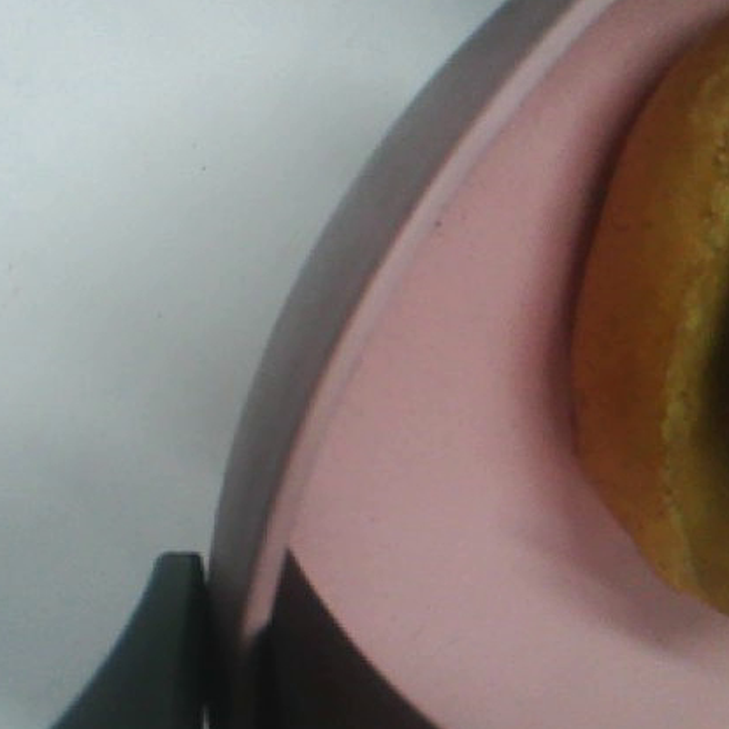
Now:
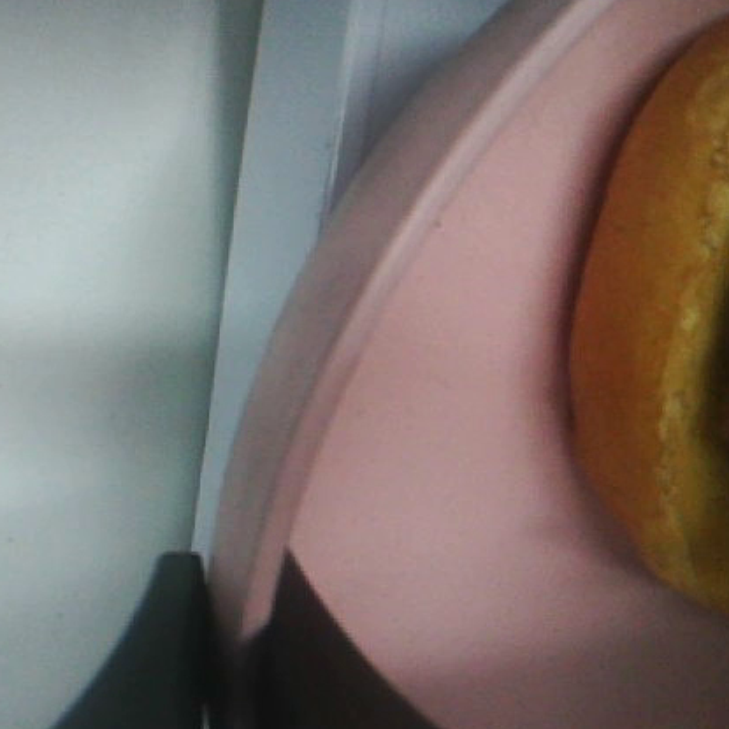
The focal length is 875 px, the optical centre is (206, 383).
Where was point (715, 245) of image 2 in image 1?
moved
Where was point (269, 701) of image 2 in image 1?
on the gripper
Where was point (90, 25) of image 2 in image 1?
out of view
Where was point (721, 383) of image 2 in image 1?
moved
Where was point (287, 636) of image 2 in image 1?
on the gripper
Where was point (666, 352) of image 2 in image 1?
moved
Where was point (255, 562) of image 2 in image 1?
moved
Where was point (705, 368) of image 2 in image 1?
moved
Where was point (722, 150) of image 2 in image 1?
moved
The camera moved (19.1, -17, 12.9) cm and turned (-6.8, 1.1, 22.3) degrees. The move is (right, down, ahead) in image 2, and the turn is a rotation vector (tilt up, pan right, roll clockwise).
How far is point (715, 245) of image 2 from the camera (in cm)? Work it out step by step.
Match in image 1: it moved, so can't triangulate
Depth by eye ≈ 11.4 cm
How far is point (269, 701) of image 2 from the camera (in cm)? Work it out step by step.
Match in image 1: it moves with the camera, so can't triangulate
Depth by eye ≈ 8.3 cm
